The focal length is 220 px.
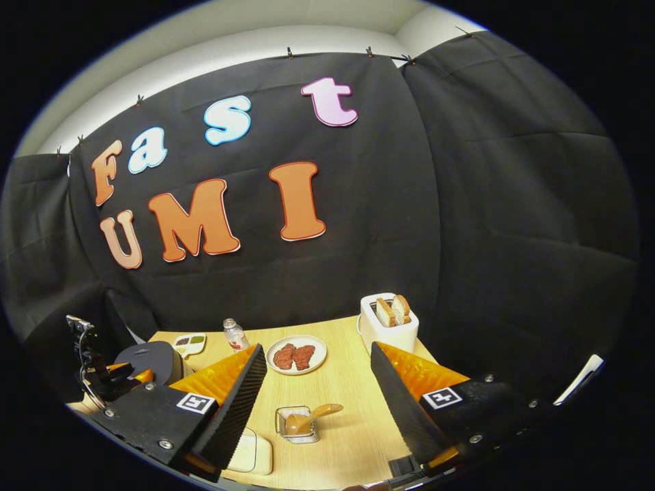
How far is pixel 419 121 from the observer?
0.691 metres

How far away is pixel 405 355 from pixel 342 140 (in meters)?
0.764

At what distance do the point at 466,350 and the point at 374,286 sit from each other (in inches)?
21.01

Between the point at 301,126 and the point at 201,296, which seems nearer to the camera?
the point at 301,126

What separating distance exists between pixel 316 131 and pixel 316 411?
94.6 centimetres

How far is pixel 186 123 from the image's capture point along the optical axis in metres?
0.585

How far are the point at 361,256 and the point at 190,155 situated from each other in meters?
0.788

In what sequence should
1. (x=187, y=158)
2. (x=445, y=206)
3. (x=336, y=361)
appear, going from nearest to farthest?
1. (x=336, y=361)
2. (x=187, y=158)
3. (x=445, y=206)

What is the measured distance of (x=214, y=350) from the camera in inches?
25.59

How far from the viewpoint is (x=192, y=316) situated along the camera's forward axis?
802 millimetres

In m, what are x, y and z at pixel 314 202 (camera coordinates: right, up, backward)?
(-0.042, 0.170, -0.737)

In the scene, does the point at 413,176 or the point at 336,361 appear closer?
the point at 336,361

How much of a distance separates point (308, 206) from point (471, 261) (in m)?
0.638

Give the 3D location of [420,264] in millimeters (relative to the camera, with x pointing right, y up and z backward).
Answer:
(390, -90, -849)

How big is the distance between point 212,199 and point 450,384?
0.813 metres

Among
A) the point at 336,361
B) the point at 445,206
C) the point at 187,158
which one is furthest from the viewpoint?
the point at 445,206

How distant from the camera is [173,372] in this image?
326 mm

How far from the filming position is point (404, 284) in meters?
0.864

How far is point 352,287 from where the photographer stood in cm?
83.8

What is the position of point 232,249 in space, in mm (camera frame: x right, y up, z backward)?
(-347, -14, -742)

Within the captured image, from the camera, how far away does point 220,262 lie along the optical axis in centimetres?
75.0

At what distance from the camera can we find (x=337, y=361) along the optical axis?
22.45 inches
